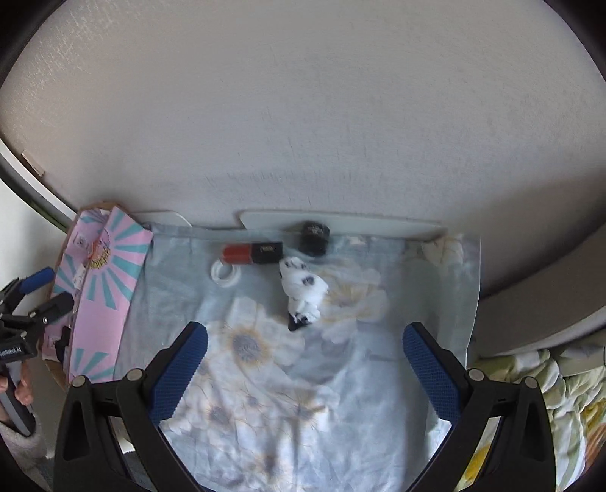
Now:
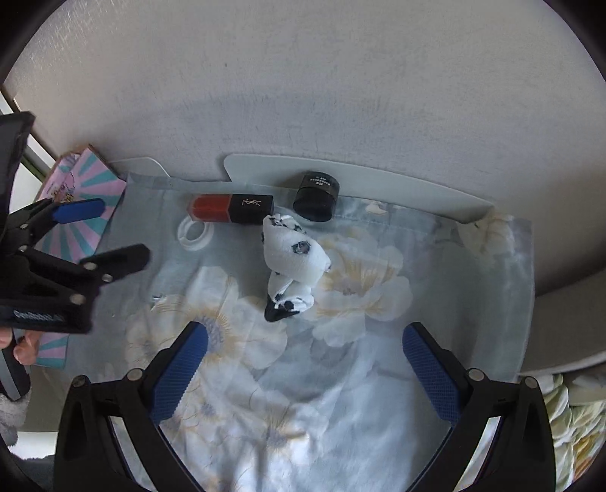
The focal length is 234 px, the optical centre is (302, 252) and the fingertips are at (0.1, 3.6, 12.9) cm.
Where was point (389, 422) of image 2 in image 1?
[383, 393]
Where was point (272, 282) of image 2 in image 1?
[291, 305]
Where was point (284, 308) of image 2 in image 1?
[301, 321]
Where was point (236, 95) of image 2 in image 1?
[248, 173]
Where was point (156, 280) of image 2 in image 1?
[199, 311]
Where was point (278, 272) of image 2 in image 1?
[294, 298]
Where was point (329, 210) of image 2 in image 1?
[324, 248]
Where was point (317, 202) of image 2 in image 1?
[315, 244]
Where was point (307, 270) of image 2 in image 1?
[313, 294]
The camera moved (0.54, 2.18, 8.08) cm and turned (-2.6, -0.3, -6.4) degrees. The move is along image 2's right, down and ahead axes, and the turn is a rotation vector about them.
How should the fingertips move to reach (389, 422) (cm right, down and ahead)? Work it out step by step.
Match in image 1: (383, 393)
Lens distortion: too large to triangulate
Depth ≈ 13.7 cm
Right of the camera ≈ 6.9 cm
Down from the camera ≈ 13.3 cm
Offset = (right, down, depth) − fingertips = (6.9, 13.3, 13.7) − (0.1, 3.6, 12.9) = (6.8, 9.7, 0.8) cm
If I closed now, would that point be between the fingertips? no
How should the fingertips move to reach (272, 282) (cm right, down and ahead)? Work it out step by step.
Match in image 1: (291, 305)
Lens distortion: small
With the camera's turn undone = (291, 305) rotated by (2.6, 0.3, 6.4) degrees = (287, 292)
Parallax in x = 287 − 272 = 15 px
Pixels from centre = 287 − 302 = -15 px
Depth = (focal length × move right − pixels from centre × move ahead) / parallax = (234 × 0.54 − (-15) × 8.08) / 15 = (126.36 − (-121.2)) / 15 = 247.56 / 15 = 16.5 cm
Right of the camera = (x − centre x) × depth / focal length = (272 − 302) × 16.5 / 234 = -2.1 cm
Down from the camera = (y − centre y) × depth / focal length = (282 − 252) × 16.5 / 234 = 2.1 cm
Offset = (right, down, depth) − fingertips = (-2.1, 2.1, 16.5) − (0.1, 3.6, 12.9) = (-2.2, -1.5, 3.6) cm
If I closed now, would that point be between the fingertips? no
